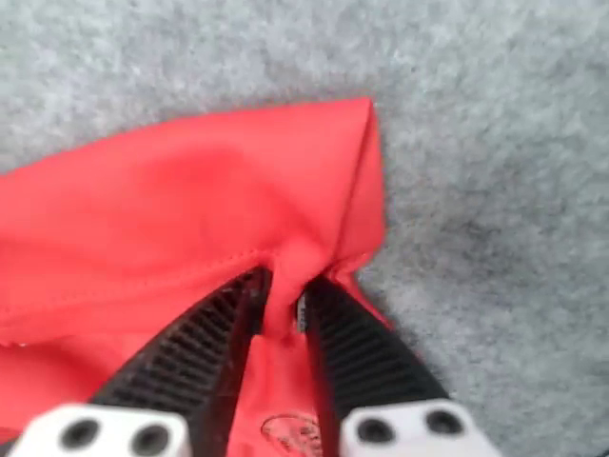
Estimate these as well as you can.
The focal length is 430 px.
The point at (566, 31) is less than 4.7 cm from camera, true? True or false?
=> False.
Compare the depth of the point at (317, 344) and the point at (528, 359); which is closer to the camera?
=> The point at (317, 344).
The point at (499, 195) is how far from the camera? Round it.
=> 11 cm.
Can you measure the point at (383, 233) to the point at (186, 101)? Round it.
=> 6 cm.
